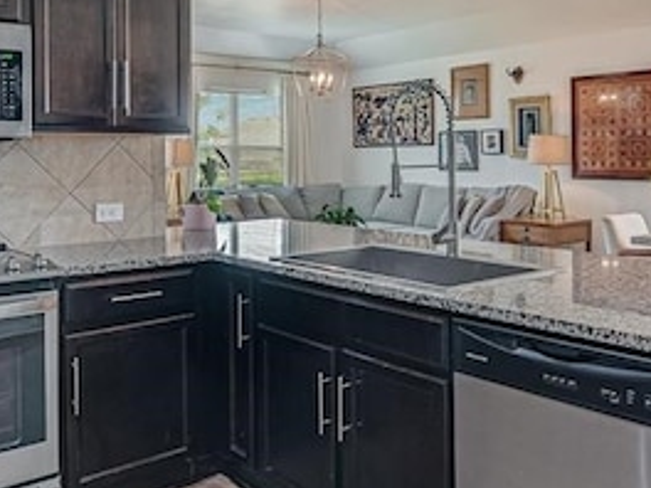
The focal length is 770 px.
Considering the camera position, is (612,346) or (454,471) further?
(454,471)

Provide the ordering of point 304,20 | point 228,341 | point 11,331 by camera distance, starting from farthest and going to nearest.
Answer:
point 304,20 → point 228,341 → point 11,331

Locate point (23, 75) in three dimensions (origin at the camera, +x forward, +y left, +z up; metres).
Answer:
(2.65, 1.07, 0.60)

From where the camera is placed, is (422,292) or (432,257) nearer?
(422,292)

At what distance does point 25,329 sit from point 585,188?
5.76 m

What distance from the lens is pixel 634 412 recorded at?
164cm

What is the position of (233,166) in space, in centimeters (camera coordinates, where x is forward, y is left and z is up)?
(873, 106, 92)

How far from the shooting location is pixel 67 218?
3192 mm

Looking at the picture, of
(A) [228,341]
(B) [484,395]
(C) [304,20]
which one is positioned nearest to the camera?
(B) [484,395]

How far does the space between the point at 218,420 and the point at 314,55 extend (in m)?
3.54

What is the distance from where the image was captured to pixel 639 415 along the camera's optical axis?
1.63m

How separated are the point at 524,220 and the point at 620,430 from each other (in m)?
5.52

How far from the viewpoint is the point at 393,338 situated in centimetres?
225

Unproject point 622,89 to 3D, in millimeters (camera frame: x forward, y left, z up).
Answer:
(6641, -2625, 1376)

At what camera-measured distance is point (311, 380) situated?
2.61 metres

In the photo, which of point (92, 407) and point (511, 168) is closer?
point (92, 407)

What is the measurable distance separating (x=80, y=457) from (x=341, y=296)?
1.11 m

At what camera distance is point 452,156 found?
275cm

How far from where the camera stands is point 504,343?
6.28 feet

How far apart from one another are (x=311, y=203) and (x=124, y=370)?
6015mm

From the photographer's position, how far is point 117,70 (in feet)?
9.63

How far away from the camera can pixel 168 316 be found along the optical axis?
115 inches

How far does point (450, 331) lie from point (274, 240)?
1.39 m
